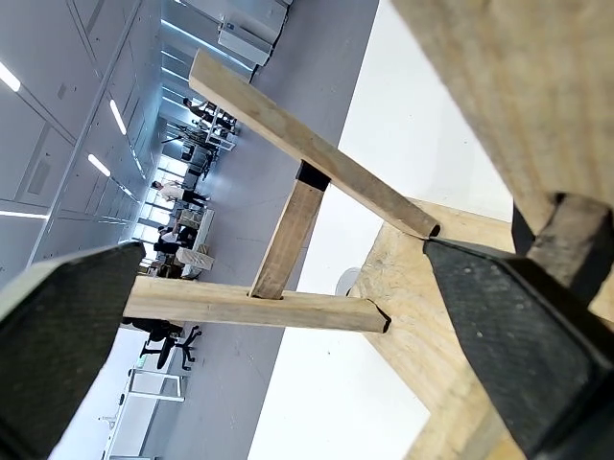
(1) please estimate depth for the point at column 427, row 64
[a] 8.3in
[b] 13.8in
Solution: [b]
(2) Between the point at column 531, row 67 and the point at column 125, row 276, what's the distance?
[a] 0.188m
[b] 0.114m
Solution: [b]
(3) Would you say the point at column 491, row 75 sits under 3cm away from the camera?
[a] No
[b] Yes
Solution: [a]
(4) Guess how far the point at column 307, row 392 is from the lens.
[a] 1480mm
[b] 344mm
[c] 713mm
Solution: [b]
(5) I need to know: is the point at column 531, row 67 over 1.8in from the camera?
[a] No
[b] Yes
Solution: [b]
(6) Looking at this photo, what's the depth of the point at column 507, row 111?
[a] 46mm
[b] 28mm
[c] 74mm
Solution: [c]
